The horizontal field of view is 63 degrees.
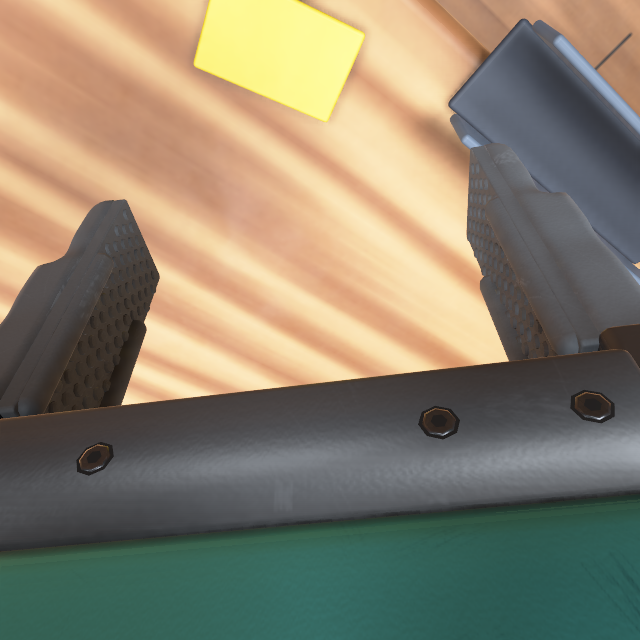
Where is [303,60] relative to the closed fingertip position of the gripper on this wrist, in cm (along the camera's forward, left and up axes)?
(11.1, 0.3, 10.1)

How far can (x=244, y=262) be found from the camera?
0.348 m

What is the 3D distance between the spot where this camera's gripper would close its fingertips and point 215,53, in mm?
156

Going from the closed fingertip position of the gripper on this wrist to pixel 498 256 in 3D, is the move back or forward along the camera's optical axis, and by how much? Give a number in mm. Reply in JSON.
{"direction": "back", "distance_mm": 28}

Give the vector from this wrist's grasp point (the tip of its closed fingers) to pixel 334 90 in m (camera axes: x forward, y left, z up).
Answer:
(0.121, -0.013, 0.090)

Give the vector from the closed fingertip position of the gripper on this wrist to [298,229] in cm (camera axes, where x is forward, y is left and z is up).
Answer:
(18.1, 0.8, 2.8)

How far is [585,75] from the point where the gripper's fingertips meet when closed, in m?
0.165

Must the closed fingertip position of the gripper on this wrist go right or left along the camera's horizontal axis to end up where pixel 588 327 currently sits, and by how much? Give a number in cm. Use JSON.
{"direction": "right", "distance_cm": 4.8}

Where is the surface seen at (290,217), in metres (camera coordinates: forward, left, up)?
(0.326, 0.019, 0.064)

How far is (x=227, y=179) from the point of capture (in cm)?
30.8

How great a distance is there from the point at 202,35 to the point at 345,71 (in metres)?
0.072

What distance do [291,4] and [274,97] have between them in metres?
0.044

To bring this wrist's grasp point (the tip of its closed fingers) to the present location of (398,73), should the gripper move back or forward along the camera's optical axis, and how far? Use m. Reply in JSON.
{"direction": "forward", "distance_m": 0.119}

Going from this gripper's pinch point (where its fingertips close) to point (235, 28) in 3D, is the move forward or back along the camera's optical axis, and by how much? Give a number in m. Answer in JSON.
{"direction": "forward", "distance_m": 0.101}

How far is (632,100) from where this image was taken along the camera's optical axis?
104.8cm

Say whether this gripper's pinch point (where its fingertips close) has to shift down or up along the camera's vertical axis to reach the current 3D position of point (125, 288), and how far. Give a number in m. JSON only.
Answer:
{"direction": "down", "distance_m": 0.022}

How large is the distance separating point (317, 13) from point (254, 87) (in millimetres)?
47

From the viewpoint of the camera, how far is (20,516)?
61mm

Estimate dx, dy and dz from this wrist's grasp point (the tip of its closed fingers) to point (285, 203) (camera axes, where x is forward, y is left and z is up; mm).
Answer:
(168, 16, 42)

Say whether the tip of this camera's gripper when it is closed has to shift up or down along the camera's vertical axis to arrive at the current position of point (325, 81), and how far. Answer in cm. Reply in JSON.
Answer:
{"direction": "up", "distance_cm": 9.3}
